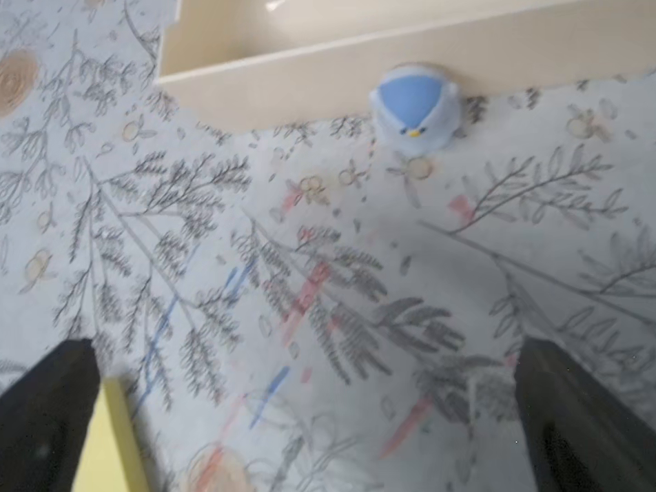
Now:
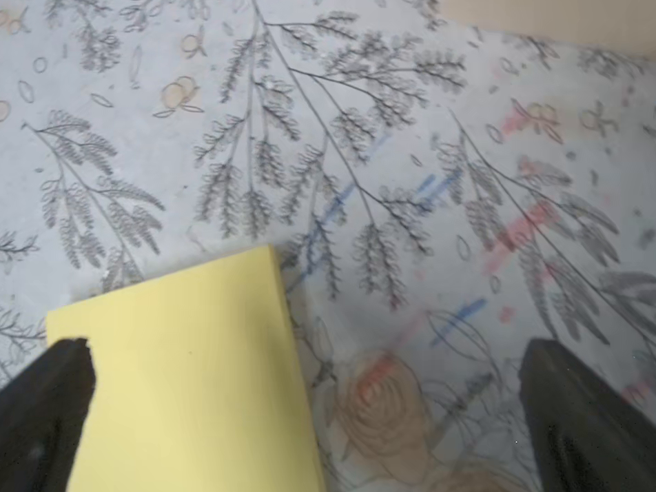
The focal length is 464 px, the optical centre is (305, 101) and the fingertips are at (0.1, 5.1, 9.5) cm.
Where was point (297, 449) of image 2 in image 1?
out of view
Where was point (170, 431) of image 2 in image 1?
out of view
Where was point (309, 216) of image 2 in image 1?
[144, 340]
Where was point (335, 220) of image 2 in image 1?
[164, 336]
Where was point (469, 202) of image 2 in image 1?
[265, 282]
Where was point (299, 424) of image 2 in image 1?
out of view
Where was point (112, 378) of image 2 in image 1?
out of view
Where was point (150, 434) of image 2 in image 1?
out of view
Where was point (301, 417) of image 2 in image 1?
out of view
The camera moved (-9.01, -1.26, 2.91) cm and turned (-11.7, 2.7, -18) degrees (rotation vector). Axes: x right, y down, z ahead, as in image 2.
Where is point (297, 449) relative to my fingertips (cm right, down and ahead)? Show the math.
In image 1: out of view, so can't triangulate
Depth by eye ~ 13.1 cm
Right of the camera ~ -0.2 cm
Down from the camera ~ 9.2 cm
From the fingertips = (right, down, depth) - fingertips = (-0.2, 9.2, 13.1) - (0.1, 5.1, 9.5) = (-0.3, 4.1, 3.6) cm
Between the fingers? no
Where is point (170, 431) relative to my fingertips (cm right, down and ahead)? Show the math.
In image 1: out of view, so can't triangulate
Depth by eye ~ 13.6 cm
Right of the camera ~ -4.0 cm
Down from the camera ~ 9.0 cm
From the fingertips = (right, down, depth) - fingertips = (-4.0, 9.0, 13.6) - (0.1, 5.1, 9.5) = (-4.1, 3.9, 4.1) cm
Between the fingers? no
